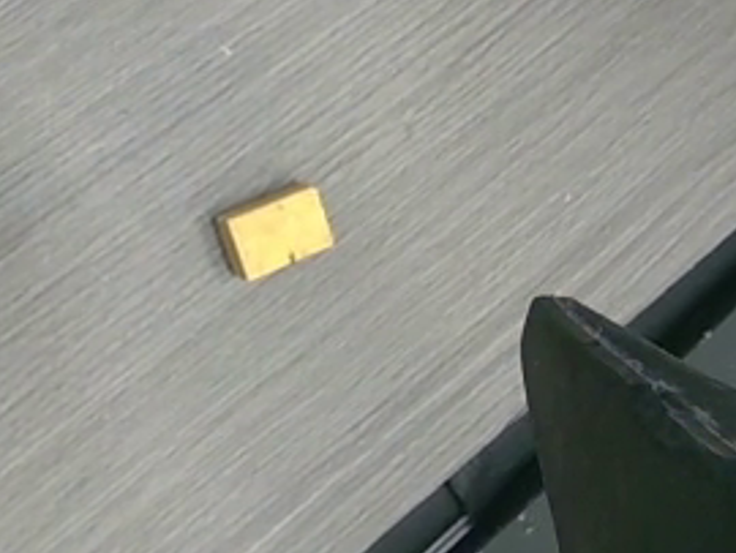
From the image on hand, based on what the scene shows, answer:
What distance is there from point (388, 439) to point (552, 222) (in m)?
0.101

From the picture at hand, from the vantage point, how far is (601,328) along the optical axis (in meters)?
0.129

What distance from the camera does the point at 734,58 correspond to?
43.4cm

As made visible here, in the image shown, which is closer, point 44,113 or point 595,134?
point 44,113

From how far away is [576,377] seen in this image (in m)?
0.128

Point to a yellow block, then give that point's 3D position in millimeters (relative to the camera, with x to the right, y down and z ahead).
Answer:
[273, 232], at (-30, -14, 343)

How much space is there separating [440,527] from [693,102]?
191mm

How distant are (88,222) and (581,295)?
191 mm

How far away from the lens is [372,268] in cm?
37.4

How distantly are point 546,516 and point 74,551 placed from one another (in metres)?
0.177

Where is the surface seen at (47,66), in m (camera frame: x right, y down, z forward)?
(-0.098, -0.064, 0.315)

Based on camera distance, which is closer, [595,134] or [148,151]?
[148,151]

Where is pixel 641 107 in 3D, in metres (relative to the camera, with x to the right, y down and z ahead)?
(0.105, -0.065, 0.417)

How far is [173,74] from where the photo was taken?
1.092 ft

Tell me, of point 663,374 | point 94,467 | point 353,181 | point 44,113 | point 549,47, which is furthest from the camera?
point 549,47

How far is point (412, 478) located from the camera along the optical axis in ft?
1.290

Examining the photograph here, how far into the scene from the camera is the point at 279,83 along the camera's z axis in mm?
349

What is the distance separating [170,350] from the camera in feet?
1.135
